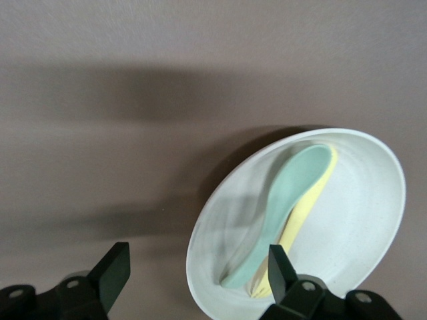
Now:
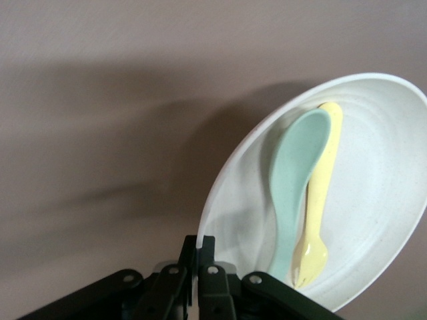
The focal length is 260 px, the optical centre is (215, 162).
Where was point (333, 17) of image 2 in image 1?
out of view
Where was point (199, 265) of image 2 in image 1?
on the gripper
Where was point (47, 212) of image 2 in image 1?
[147, 92]
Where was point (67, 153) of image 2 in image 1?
[189, 26]
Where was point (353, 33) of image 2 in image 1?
out of view
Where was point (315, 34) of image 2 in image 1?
out of view
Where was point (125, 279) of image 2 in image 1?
on the gripper
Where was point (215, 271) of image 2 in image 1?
on the gripper
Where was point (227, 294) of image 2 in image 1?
on the gripper
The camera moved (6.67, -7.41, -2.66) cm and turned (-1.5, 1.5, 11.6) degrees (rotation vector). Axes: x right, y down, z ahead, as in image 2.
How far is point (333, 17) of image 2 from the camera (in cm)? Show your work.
In image 1: out of view, so can't triangulate
Depth ≈ 21.8 cm
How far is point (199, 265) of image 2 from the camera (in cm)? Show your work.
In image 1: it moves with the camera, so can't triangulate
Depth ≈ 12.9 cm
